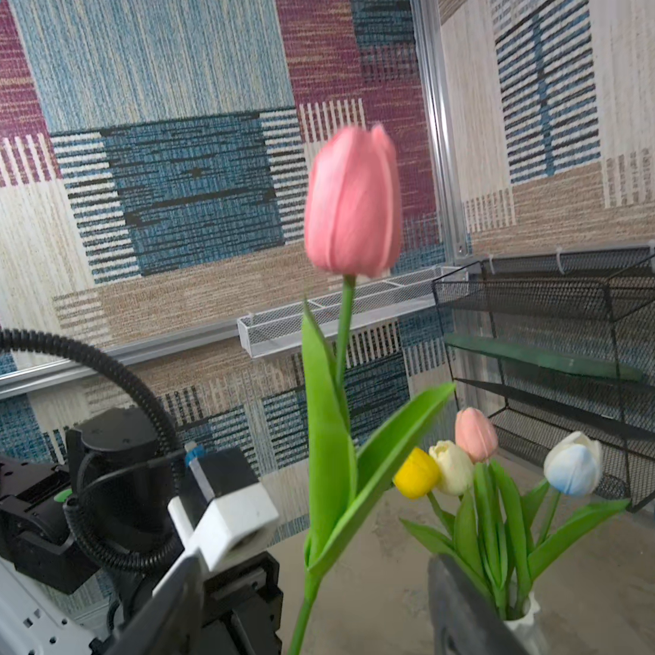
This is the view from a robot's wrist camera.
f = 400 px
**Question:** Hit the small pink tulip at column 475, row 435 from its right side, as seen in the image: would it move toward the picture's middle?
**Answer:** yes

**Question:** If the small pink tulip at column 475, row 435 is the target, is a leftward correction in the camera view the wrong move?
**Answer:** yes

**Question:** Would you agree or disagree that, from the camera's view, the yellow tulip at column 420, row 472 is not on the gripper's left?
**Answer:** agree

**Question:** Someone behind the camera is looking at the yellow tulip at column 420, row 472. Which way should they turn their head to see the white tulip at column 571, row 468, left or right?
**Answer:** right

